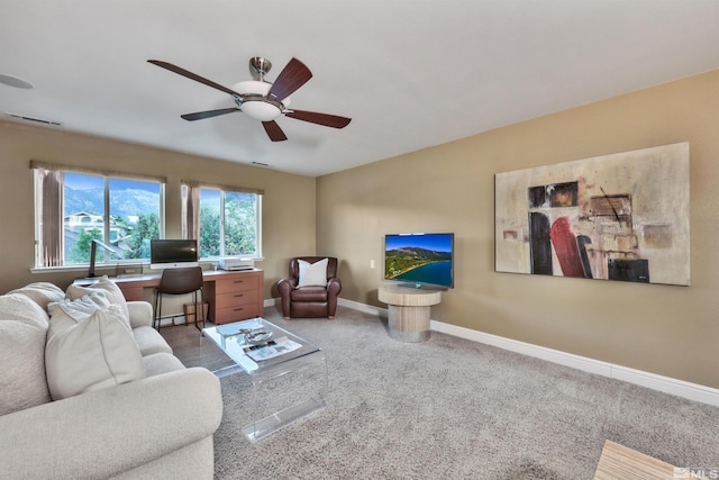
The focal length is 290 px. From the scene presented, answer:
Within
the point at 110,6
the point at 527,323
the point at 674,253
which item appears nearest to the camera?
the point at 110,6

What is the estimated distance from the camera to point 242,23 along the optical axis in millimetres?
1684

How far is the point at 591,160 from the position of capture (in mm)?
2605

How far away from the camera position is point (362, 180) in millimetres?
4848

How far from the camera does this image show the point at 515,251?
3.06 m

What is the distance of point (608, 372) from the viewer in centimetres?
254

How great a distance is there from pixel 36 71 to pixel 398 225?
3.82 m

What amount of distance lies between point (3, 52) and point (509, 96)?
12.3 feet

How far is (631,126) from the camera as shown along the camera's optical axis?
7.99ft

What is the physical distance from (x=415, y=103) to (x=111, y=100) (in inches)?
109

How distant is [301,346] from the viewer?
7.51 ft

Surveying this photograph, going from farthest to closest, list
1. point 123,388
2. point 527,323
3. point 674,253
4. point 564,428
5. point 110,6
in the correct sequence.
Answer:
point 527,323 > point 674,253 > point 564,428 > point 110,6 > point 123,388

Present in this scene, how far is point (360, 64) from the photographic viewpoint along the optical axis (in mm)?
2078

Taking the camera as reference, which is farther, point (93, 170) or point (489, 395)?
point (93, 170)

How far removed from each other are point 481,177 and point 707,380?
2466 mm

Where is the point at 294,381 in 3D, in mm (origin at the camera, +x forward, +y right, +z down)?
(2477, -558, 1223)

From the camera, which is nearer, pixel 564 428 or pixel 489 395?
pixel 564 428

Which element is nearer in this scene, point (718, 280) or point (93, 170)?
point (718, 280)

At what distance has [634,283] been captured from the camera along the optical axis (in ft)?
7.95

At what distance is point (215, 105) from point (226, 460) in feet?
9.17

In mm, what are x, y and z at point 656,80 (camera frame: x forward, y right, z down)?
(2262, 2345, -1259)

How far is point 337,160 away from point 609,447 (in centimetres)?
422

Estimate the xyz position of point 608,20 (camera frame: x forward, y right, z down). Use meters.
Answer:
(1.65, 1.44, -1.26)
